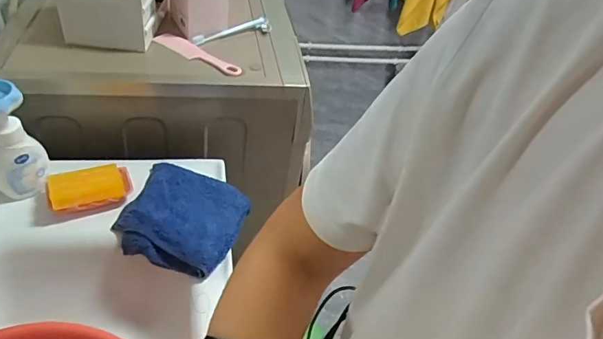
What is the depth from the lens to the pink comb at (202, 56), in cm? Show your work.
Edge pixels: (159, 35), (238, 76)
Actual size across the view ≈ 17.8 cm
Apparent size = sqrt((238 - 159)^2 + (76 - 35)^2) = 89 px
Focal length ≈ 450 px
Distance from the camera = focal length * actual size / apparent size = 450 * 17.8 / 89 = 90.0 cm
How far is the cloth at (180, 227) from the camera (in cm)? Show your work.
Edge pixels: (123, 207), (233, 245)
Actual size across the view ≈ 18.9 cm
Apparent size = sqrt((233 - 123)^2 + (245 - 207)^2) = 116 px
Distance from the camera = focal length * actual size / apparent size = 450 * 18.9 / 116 = 73.3 cm
